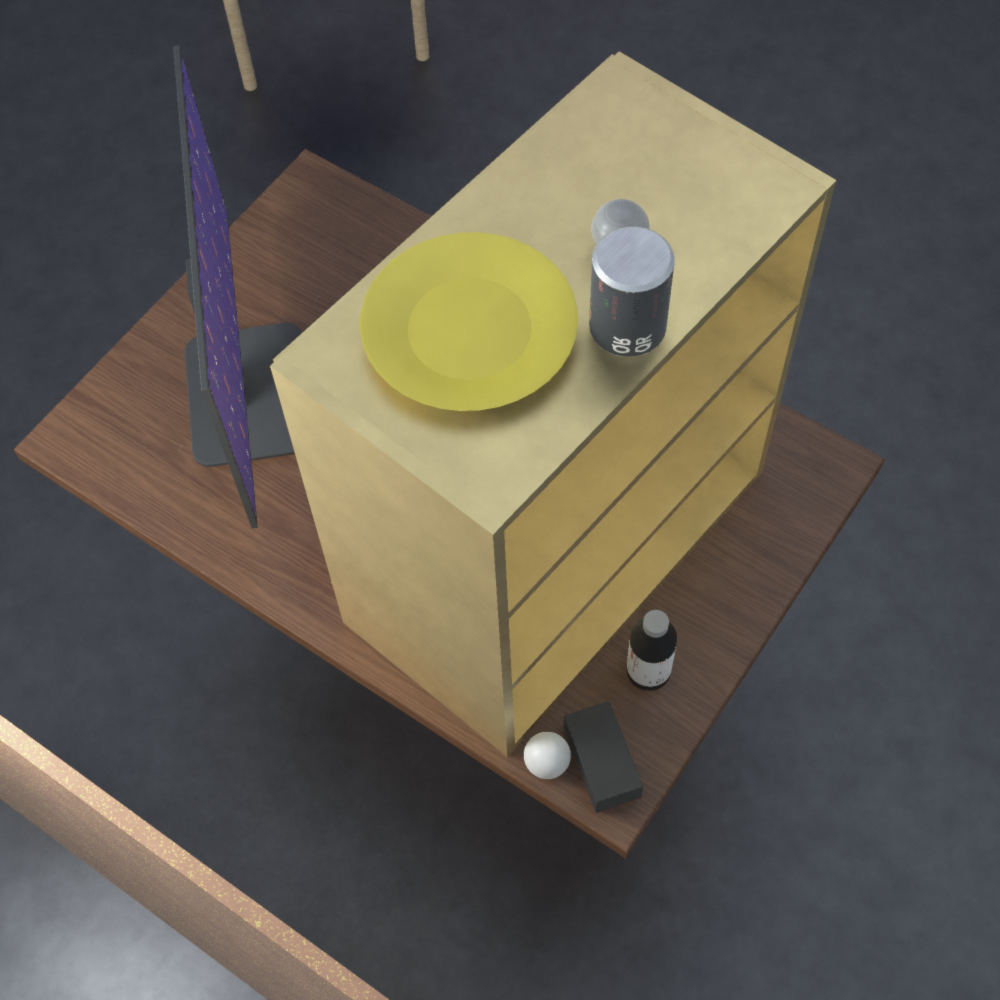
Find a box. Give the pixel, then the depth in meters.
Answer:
(602, 756), 1.808 meters

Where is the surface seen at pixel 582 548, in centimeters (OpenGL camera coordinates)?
(9.7, -5.7, -176.1)

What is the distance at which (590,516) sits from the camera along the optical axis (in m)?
1.56

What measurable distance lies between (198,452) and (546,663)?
573 millimetres

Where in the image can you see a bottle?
(651, 651)

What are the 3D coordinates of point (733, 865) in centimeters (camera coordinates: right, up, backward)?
(37.4, -58.6, -240.8)

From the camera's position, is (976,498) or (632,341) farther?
(976,498)

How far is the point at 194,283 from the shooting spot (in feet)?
5.61

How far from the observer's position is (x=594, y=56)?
10.728 ft

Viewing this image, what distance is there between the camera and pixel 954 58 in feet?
10.63

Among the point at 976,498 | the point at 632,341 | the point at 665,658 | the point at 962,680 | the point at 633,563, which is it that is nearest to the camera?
the point at 632,341

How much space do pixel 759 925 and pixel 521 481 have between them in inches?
50.05

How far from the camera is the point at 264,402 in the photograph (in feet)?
6.91

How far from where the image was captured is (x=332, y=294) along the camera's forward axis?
7.240 ft

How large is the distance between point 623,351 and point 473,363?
14.2 cm

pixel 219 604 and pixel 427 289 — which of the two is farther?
pixel 219 604

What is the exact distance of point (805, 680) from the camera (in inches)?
100.68

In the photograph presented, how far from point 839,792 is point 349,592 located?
104.4 cm

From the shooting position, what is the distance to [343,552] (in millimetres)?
1714
